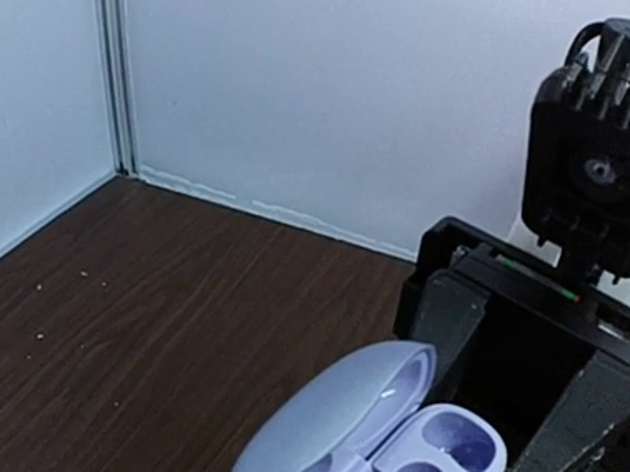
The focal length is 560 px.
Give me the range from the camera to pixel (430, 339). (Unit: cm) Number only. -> 14.8
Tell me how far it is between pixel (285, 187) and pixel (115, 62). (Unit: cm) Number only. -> 33.2
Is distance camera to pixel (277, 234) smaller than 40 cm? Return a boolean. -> false
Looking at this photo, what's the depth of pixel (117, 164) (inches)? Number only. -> 35.4
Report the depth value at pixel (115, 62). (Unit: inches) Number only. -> 31.7
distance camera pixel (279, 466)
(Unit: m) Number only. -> 0.101
